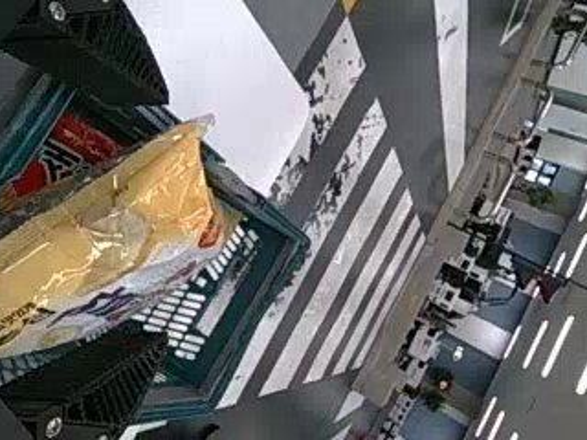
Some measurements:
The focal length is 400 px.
(1) Depth estimate for pixel (558, 198), please.
Solution: 13.18 meters
(2) please estimate depth for pixel (400, 241)
Solution: 4.79 meters
(3) Distance of pixel (510, 307) from the lens?
Solution: 12.92 meters
(4) How far away does pixel (470, 420) sit from the point where this was shot?
Solution: 12.68 meters
(5) From this vantage point, how far off is pixel (325, 30)?
Solution: 1.84 meters
(6) Estimate the camera's range to pixel (417, 252).
Solution: 6.00 meters
(7) How far does pixel (257, 307) lie from the point of view of this shot?
Solution: 0.41 meters
